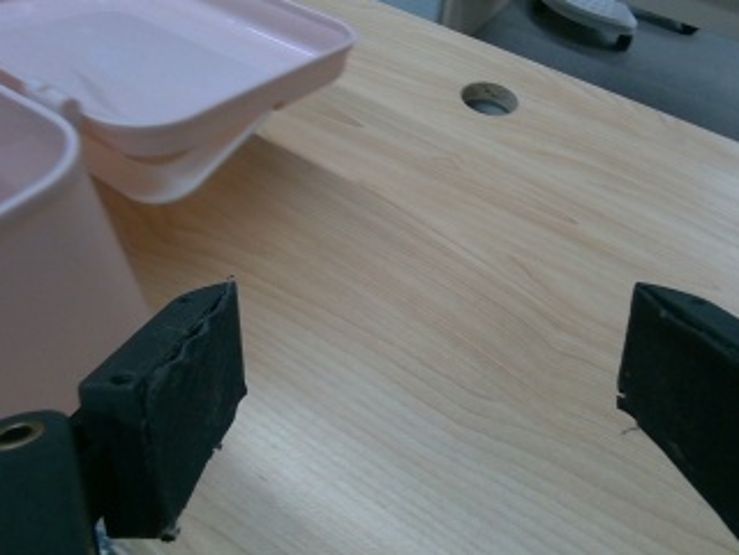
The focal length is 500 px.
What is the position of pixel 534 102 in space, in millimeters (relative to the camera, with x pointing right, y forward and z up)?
(153, 459, 162)

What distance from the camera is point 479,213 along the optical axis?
1.182 feet

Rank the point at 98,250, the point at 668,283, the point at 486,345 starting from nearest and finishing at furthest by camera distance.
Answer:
1. the point at 98,250
2. the point at 486,345
3. the point at 668,283

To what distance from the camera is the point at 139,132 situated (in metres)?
0.204

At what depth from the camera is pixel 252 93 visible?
0.766 ft

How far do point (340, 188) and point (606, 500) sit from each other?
255mm

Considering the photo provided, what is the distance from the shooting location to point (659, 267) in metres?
0.340

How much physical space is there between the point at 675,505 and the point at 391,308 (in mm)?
178

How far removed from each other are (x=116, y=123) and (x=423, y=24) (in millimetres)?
432

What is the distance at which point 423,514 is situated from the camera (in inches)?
9.13

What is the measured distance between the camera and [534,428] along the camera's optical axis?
0.261 metres

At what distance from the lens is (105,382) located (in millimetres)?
64

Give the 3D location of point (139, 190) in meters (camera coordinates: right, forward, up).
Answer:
(-0.102, 0.226, 0.038)

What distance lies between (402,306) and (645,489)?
0.521 feet

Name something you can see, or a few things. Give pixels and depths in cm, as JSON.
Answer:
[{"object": "box wall", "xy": [3, 267], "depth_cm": 16.7}]

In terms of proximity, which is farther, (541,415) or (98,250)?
(541,415)

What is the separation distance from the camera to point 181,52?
12.20 inches

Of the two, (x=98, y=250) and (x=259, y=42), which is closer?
(x=98, y=250)
